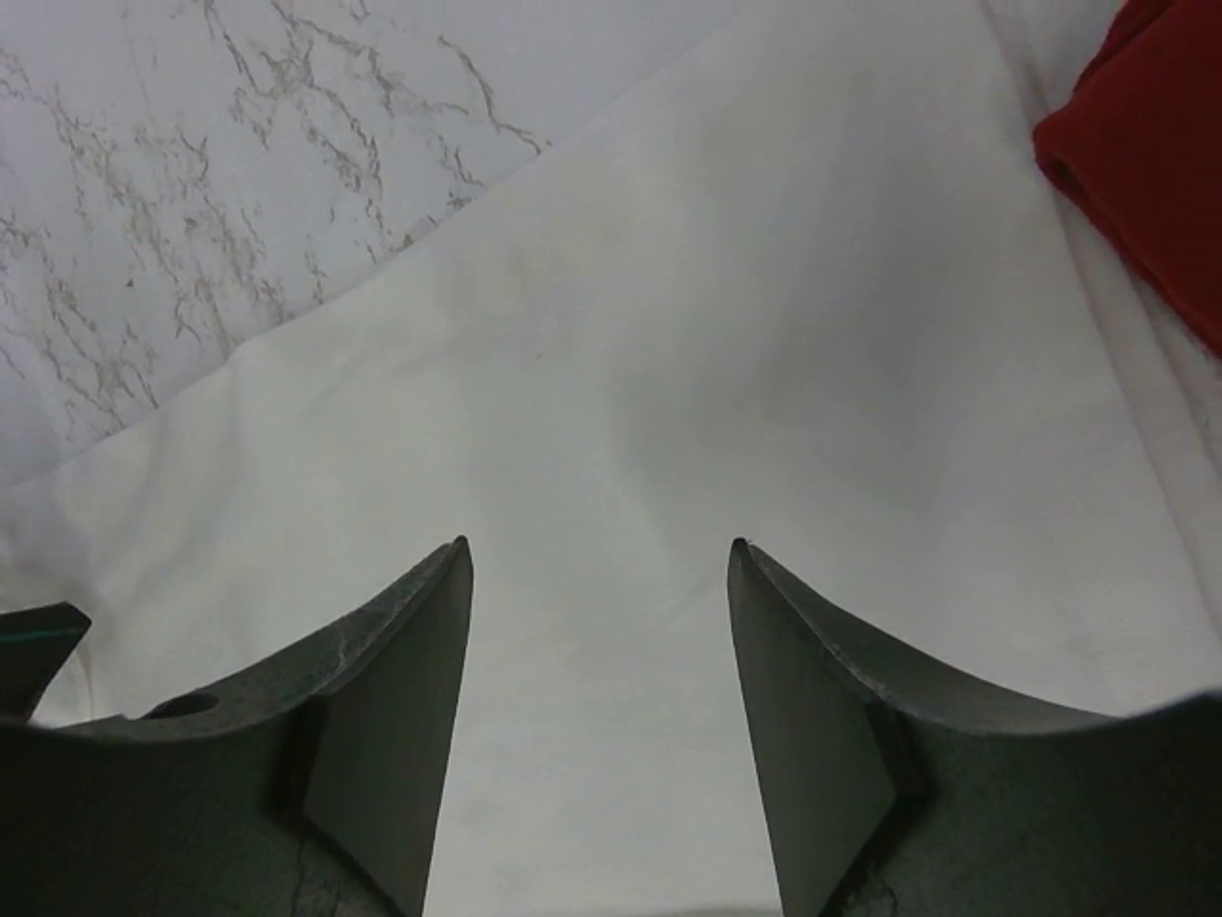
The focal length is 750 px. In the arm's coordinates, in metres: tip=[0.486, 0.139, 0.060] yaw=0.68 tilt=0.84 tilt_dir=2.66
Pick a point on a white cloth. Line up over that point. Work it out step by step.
White cloth: pixel (778, 310)
Going straight down, the gripper lands at: (667, 524)
Offset right in the image: about 0.027 m
Offset up in the image: about 0.053 m
Image right, in the arm's axes = (cos(yaw), sin(yaw)) = (cos(0.68), sin(0.68)) = (0.778, 0.629)
Image up, in the arm's axes = (-sin(yaw), cos(yaw)) = (-0.629, 0.778)
Move = offset right * image right + offset up * image up = 0.027 * (0.778, 0.629) + 0.053 * (-0.629, 0.778) = (-0.012, 0.058) m
Goal = tip + move = (0.486, 0.139) + (-0.012, 0.058) = (0.474, 0.197) m
Length of the move = sqrt((-0.012)^2 + 0.058^2) = 0.059 m
Lined up before the move (within 0.02 m)? 0.059 >= 0.02, so no
